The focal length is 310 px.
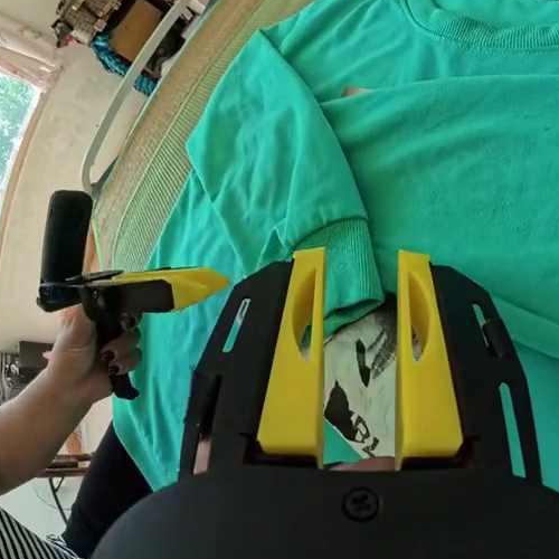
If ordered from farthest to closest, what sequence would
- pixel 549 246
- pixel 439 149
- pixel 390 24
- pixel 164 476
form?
pixel 164 476 → pixel 390 24 → pixel 439 149 → pixel 549 246

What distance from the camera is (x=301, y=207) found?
25.9cm

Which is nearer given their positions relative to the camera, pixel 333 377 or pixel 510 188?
pixel 510 188

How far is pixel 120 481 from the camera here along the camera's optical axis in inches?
17.00

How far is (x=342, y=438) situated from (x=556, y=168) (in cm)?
25.4

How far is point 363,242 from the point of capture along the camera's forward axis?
226mm

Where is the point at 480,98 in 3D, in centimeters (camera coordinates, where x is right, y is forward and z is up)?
(14.8, 18.2, 14.2)

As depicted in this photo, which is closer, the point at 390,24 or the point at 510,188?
the point at 510,188

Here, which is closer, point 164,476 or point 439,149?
point 439,149

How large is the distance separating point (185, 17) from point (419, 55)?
7.652 feet

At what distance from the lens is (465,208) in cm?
18.4

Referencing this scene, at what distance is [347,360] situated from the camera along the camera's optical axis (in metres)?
0.237

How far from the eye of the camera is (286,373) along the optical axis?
0.076 meters

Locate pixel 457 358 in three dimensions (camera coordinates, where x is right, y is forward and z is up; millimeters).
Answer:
(44, 69, -21)

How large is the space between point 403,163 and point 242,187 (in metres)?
0.210

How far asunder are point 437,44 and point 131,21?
244.7 centimetres

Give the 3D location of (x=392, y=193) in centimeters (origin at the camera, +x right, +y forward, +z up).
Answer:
(8.7, 22.8, 6.8)

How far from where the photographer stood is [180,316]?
1.370ft

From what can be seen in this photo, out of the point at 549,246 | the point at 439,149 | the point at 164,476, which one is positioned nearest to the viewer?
the point at 549,246

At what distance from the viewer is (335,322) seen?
9.41 inches

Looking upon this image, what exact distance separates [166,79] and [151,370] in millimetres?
776

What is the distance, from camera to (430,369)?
6.8cm

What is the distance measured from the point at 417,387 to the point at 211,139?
0.442 metres
